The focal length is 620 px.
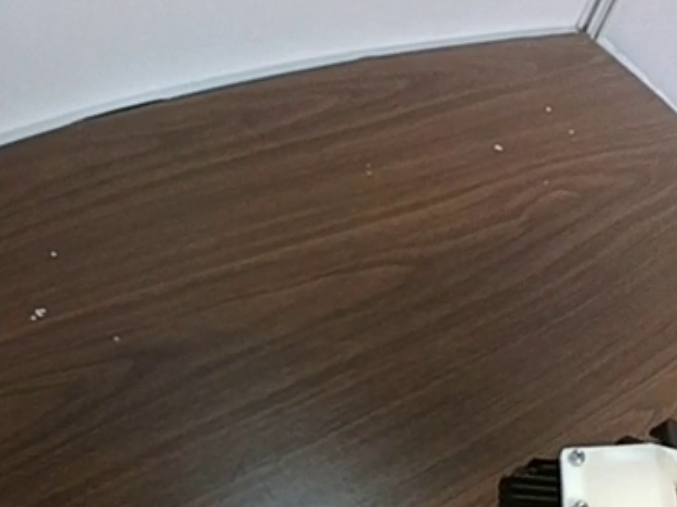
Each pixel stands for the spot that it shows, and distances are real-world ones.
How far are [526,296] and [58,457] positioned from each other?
337 mm

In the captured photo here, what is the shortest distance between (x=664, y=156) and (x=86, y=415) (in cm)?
62.1

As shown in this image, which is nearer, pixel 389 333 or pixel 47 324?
pixel 47 324

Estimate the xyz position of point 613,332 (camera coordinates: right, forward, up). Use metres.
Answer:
(0.211, 0.443, -0.058)

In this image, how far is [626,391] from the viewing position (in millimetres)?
410

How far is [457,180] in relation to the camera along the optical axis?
1.702ft

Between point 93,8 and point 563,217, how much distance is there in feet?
1.418

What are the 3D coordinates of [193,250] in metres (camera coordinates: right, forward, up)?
(-0.100, 0.421, 0.002)

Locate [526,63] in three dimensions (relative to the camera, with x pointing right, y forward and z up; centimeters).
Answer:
(21.7, 68.2, 22.3)

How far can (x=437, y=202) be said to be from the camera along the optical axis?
0.495m

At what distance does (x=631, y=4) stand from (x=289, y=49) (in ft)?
1.690

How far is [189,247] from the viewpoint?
42.1cm

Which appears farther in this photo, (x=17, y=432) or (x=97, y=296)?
(x=97, y=296)

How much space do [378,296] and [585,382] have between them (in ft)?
0.522

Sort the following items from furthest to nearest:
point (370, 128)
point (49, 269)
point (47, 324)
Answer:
point (370, 128) > point (49, 269) > point (47, 324)

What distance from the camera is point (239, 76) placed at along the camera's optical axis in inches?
22.09

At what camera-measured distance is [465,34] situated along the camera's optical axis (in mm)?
697

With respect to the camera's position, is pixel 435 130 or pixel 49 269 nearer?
pixel 49 269

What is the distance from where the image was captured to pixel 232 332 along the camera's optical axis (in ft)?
1.263

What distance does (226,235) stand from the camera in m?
0.433

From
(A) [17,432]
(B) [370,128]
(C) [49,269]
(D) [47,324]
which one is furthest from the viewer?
(B) [370,128]

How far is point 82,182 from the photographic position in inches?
17.48

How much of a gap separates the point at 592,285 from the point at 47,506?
41.7cm
